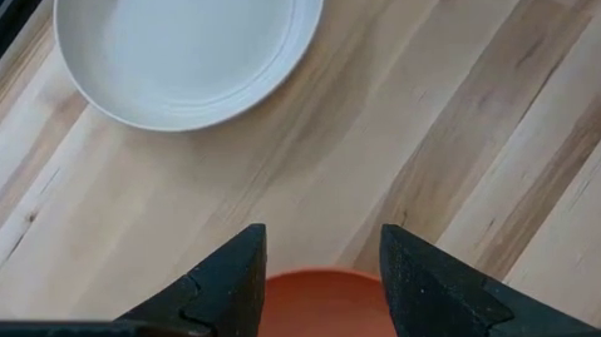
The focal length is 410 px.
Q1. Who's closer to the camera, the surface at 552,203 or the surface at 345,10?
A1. The surface at 552,203

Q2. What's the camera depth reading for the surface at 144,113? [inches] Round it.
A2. 11 inches

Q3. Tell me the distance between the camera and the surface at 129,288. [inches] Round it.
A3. 11 inches

